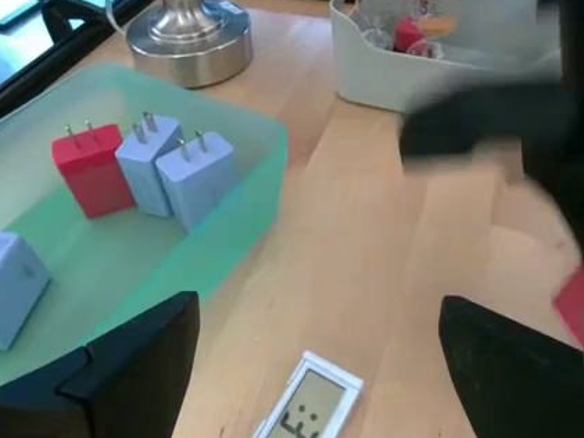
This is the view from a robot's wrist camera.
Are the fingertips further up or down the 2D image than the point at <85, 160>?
down
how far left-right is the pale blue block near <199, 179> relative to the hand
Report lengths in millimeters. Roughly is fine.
left by 59
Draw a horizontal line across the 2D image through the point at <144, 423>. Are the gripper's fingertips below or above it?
above
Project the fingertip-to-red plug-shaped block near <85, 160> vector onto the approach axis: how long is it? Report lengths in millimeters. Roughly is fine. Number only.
196
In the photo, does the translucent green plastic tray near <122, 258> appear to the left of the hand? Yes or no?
yes
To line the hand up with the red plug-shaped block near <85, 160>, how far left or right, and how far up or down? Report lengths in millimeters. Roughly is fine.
left by 136, up by 1
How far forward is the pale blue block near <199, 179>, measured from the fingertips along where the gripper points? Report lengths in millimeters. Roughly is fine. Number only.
182
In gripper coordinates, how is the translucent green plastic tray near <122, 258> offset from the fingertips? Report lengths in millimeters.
left by 117, down by 66, forward by 189
